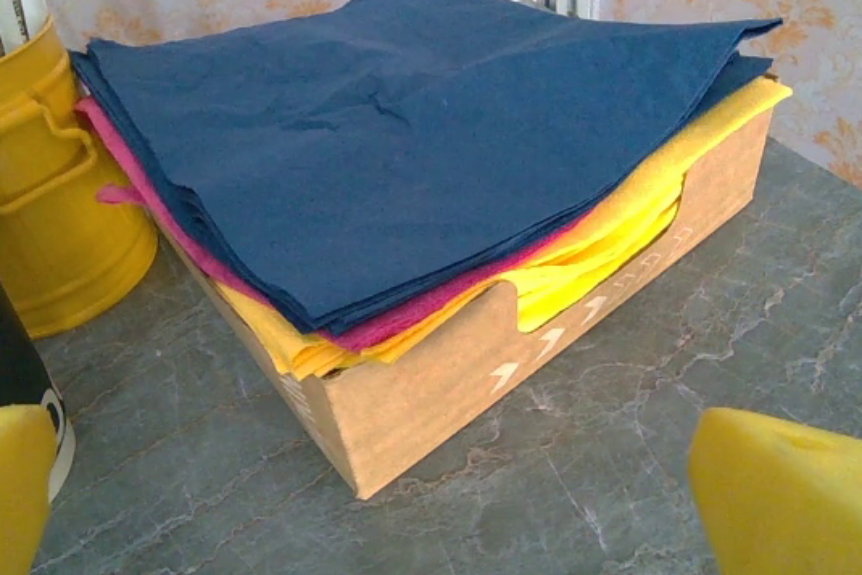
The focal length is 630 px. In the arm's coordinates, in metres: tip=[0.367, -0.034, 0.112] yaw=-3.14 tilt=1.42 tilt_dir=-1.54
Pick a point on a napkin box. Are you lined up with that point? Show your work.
Napkin box: pixel (527, 353)
Where the gripper would land if it went straight down: below the image
Offset right in the image ~ 0.035 m
Offset up in the image ~ 0.082 m
Image right, in the arm's axes = (cos(yaw), sin(yaw)) = (cos(-3.14), sin(-3.14)) = (-1.000, -0.002)
Image up, in the arm's axes = (-sin(yaw), cos(yaw)) = (0.002, -1.000)
Move = offset right * image right + offset up * image up = 0.035 * (-1.000, -0.002) + 0.082 * (0.002, -1.000) = (-0.035, -0.082) m
Goal = tip + move = (0.367, -0.034) + (-0.035, -0.082) = (0.332, -0.116) m
Distance to move = sqrt((-0.035)**2 + (-0.082)**2) = 0.089 m
Lined up (within 0.02 m)? 0.089 >= 0.02, so no
